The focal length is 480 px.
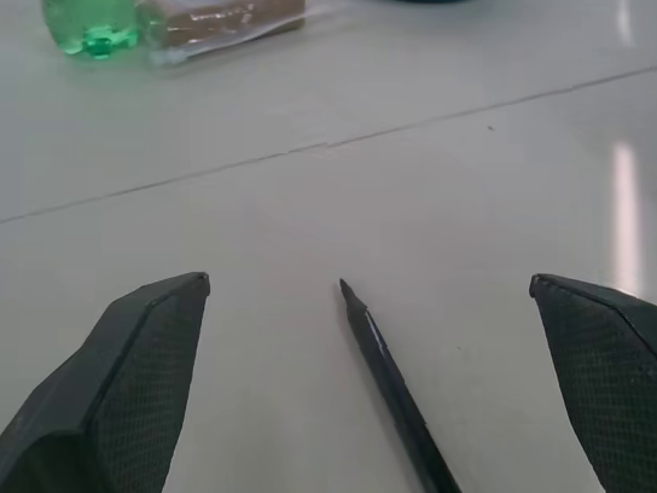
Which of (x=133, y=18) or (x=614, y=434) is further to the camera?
(x=133, y=18)

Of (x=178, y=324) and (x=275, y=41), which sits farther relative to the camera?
(x=275, y=41)

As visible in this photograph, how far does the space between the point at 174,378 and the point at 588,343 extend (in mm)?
71

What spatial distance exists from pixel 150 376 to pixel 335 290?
0.491ft

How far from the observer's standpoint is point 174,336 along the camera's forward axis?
8.2 centimetres

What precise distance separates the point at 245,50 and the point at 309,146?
0.423 ft

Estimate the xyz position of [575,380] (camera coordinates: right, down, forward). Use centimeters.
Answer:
(4.5, 2.4, 8.6)

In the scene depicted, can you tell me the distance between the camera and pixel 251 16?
0.357 metres

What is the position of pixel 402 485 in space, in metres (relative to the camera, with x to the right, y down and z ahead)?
(0.025, 0.082, 0.161)

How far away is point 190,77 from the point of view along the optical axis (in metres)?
0.337

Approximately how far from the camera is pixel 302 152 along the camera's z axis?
0.939 feet

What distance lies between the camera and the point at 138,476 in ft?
0.217

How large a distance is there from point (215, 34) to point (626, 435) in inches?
14.20

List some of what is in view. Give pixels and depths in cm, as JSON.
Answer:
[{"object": "marker", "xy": [405, 415], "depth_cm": 17.2}]

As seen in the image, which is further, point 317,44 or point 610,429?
point 317,44

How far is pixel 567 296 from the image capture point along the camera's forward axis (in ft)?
0.290

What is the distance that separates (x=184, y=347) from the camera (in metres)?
0.087

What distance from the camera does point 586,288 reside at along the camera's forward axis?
8.6 cm
